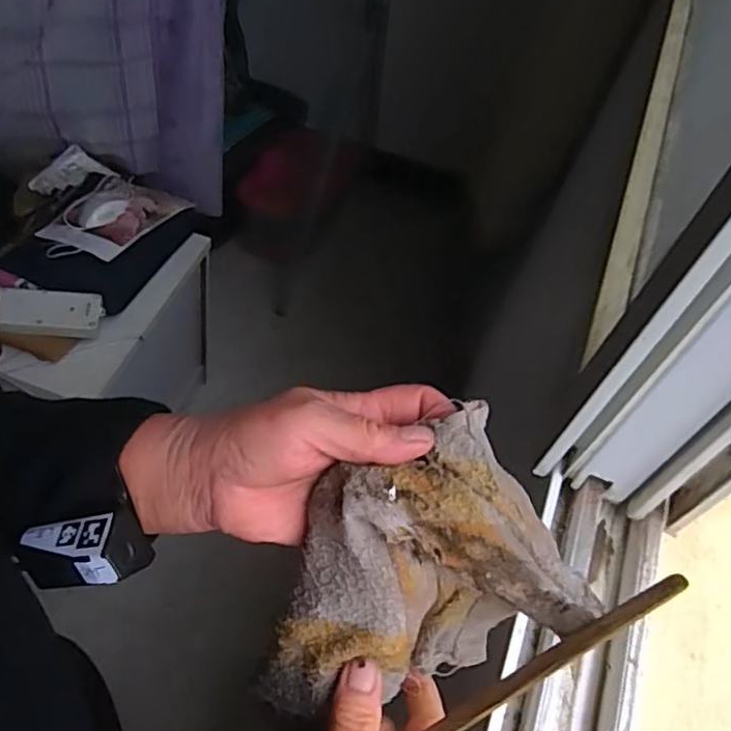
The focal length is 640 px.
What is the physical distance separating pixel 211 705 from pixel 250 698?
81 mm

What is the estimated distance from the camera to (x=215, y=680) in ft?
3.974

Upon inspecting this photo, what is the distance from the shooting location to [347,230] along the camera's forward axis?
2.012 m

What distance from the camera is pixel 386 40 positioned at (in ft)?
6.192

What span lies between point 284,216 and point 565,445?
164.4 cm

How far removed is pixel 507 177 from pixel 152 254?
1.116m

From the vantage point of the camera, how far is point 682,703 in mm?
407

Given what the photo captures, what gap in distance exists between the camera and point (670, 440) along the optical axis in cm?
42.5

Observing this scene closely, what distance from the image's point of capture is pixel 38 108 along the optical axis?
1379mm

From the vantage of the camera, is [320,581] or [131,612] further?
[131,612]

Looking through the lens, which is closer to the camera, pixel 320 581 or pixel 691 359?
pixel 320 581

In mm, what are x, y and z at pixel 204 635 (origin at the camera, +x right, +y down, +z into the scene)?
(-341, 572, 1266)

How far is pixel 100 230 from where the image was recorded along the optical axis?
117.9cm

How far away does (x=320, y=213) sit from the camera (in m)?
1.988

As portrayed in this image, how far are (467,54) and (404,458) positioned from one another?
5.912ft

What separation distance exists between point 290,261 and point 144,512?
1.786m

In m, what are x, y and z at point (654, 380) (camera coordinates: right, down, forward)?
(0.156, 0.012, 0.397)

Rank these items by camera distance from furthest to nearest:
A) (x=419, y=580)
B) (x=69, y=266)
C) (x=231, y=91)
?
(x=231, y=91) > (x=69, y=266) > (x=419, y=580)

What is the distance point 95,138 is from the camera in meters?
1.479

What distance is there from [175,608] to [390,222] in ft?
4.154

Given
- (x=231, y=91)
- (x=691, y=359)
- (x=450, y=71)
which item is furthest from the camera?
(x=450, y=71)

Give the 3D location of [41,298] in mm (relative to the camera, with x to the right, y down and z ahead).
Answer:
(-560, -117, 1045)

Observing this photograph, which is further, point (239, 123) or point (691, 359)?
point (239, 123)
